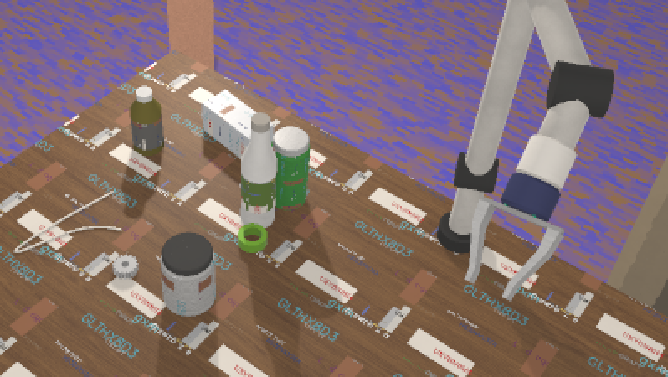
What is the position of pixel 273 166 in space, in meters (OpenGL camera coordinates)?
(-0.100, 0.036, -1.456)

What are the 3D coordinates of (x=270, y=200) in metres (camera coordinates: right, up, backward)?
(-0.109, -0.020, -1.506)

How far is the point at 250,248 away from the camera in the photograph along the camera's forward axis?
150.0cm

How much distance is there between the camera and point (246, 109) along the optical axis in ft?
5.439

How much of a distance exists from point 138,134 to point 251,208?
0.277 meters

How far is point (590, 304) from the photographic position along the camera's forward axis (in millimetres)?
1495

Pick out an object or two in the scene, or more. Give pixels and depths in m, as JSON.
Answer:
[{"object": "jar", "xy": [188, 273], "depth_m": 1.328}, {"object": "box", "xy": [230, 121], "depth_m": 1.632}, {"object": "bottle", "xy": [258, 175], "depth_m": 1.449}]

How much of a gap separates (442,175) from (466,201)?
4.659 feet

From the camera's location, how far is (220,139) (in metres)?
1.681

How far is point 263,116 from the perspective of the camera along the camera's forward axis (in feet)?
4.608

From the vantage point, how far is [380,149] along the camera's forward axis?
294.5 cm

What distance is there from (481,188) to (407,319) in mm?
240

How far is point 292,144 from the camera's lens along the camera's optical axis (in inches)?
58.39

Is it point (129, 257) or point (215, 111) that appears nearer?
point (129, 257)

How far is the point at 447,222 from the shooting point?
1.547 meters

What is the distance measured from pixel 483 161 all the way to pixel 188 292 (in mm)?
500
